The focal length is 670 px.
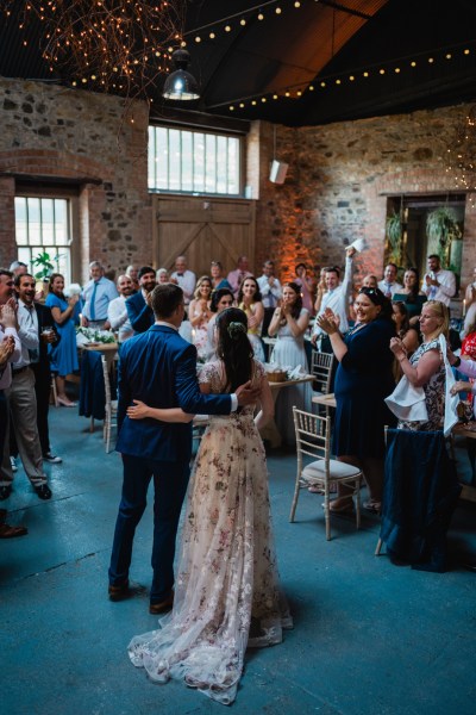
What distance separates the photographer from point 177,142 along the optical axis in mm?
12391

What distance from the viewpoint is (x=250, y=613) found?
10.9 ft

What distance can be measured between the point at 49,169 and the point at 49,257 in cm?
138

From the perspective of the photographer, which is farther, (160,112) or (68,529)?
(160,112)

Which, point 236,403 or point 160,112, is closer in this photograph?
point 236,403

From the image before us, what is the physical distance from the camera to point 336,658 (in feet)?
10.8

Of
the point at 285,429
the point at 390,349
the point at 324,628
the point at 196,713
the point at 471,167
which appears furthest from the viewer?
the point at 471,167

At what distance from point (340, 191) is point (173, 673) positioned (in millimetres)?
11606

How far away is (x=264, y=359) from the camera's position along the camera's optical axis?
25.6 feet

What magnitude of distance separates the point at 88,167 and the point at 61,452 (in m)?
5.94

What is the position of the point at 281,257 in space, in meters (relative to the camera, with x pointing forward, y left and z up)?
(14.01, -0.91, 2.09)

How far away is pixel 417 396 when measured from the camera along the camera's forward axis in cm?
441

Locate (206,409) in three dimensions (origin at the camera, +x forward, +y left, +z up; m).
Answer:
(3.28, 0.16, -0.25)

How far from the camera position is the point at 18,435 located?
5277 mm

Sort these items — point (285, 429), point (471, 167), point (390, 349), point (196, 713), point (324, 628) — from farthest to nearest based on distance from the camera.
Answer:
point (471, 167)
point (285, 429)
point (390, 349)
point (324, 628)
point (196, 713)

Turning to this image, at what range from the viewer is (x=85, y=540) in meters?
4.61

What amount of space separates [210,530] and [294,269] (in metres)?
11.2

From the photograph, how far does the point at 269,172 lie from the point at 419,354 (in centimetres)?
973

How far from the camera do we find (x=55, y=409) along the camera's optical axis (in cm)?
827

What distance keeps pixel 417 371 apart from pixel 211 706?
243cm

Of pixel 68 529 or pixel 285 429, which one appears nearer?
pixel 68 529

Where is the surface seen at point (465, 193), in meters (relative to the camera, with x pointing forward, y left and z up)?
(11.34, -3.88, 2.79)

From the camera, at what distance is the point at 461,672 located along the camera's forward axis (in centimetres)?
319
